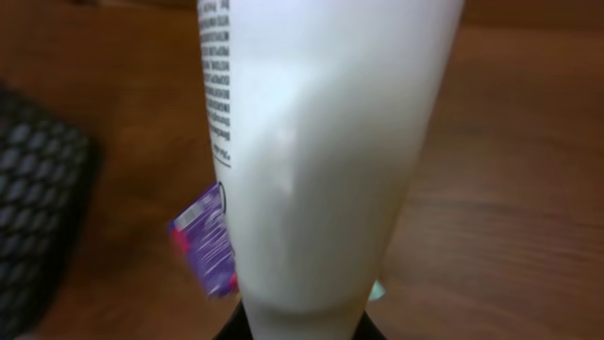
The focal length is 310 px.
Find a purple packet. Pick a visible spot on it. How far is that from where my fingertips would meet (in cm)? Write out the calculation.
Where the fingertips would meet: at (298, 281), depth ≈ 9.5 cm
Purple packet: at (198, 228), depth ≈ 39.1 cm
Forward = object depth − fingertip depth = 39.1 − 9.5 = 29.6 cm
Right of the fingertips ≈ -12.9 cm
Down from the fingertips ≈ 4.1 cm
Distance = √(forward² + right² + down²) = √(29.6² + (-12.9)² + 4.1²) = 32.5 cm
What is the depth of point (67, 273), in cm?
49.7
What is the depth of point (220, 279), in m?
0.364
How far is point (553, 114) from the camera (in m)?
0.376
